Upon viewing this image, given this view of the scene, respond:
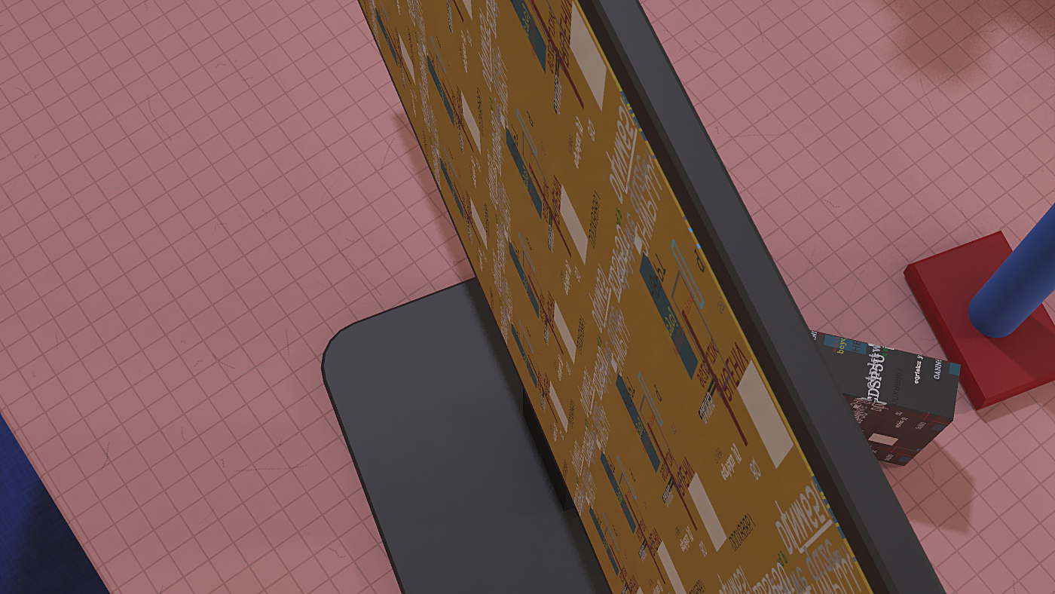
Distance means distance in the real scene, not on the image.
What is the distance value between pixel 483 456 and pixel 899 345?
9.16 inches

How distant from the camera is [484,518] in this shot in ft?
2.20

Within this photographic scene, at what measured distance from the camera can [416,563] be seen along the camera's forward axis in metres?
0.66

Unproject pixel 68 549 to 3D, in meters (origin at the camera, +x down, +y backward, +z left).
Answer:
(0.268, -1.404, 0.487)

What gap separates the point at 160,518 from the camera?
679mm

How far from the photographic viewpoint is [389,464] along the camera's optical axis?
26.75 inches

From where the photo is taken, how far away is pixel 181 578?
26.29 inches

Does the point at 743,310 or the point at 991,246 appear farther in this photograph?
the point at 991,246

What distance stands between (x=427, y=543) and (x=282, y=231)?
0.644 feet

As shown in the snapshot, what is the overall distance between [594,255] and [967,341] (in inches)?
17.18

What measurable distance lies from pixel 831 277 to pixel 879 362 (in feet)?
0.38

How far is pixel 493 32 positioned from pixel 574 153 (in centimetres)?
5.6

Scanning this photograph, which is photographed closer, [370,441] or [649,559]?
[649,559]

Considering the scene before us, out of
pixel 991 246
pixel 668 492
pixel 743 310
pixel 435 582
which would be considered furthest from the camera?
pixel 991 246

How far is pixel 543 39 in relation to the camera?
0.29 m

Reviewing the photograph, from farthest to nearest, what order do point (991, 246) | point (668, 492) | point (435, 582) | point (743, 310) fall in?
point (991, 246) → point (435, 582) → point (668, 492) → point (743, 310)

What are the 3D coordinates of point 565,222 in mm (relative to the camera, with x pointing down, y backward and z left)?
(-19, -340, -10)

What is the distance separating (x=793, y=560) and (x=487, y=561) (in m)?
0.43

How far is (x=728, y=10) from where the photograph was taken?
0.79 metres

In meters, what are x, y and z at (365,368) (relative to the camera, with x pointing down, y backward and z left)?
(0.038, -0.698, 0.085)

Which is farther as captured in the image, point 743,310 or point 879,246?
point 879,246

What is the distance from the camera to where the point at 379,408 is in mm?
691

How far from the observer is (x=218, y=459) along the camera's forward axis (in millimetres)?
691
